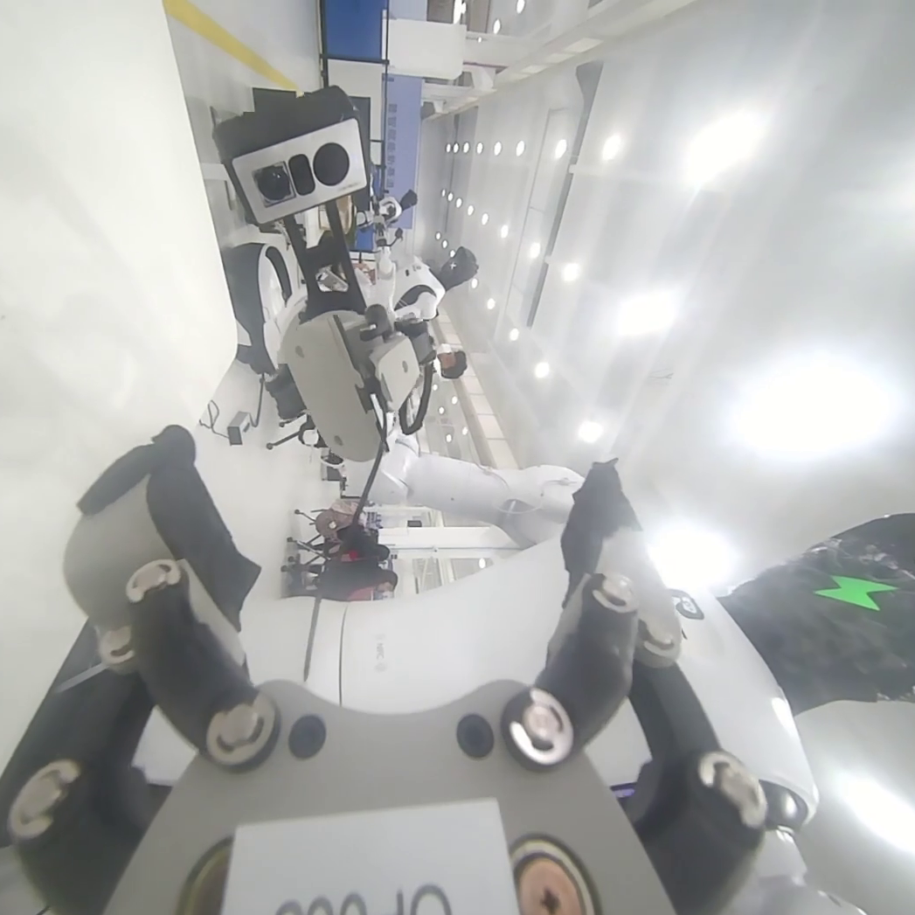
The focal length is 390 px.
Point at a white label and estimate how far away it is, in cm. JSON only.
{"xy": [436, 863], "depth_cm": 5.1}
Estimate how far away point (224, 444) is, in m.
2.246
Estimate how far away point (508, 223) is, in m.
6.379
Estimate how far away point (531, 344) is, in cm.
619.1
